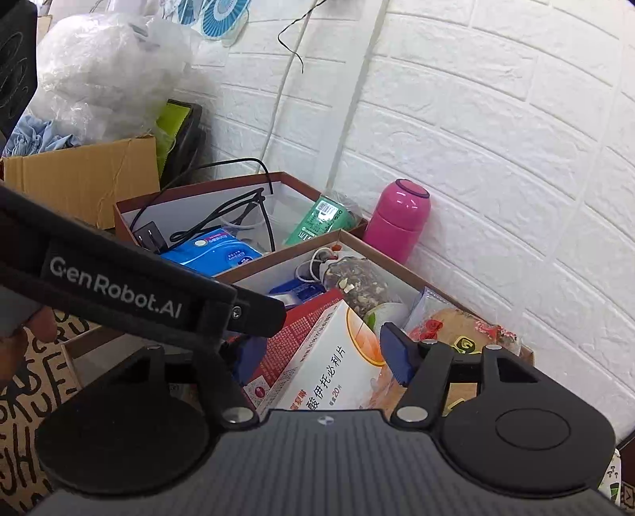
3D dist the spot at pixel 153,92 to the spot at pixel 567,181: 71.6cm
the spot at pixel 286,212 distance to camera: 47.7cm
camera-to-spot at pixel 430,155 distance: 34.3cm
spatial distance the spot at pixel 430,155 to the spot at pixel 286,212: 24.3cm
excess range of the spot at pixel 153,92 relative to the spot at pixel 492,342: 26.2cm
proximity winner the spot at pixel 567,181 vs the spot at pixel 356,343: The spot at pixel 356,343
the spot at pixel 576,276 distance from lens: 25.9cm
